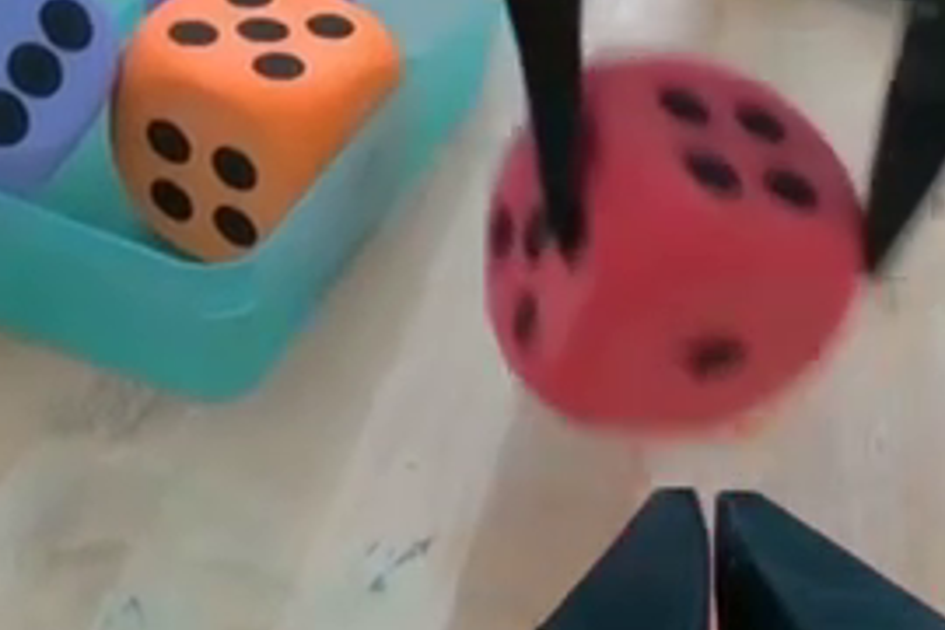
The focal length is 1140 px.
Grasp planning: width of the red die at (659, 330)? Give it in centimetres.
9.9 cm
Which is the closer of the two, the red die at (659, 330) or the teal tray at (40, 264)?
the red die
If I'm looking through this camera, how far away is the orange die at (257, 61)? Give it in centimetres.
36.7 cm
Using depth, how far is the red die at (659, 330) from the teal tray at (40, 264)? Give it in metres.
0.194 m
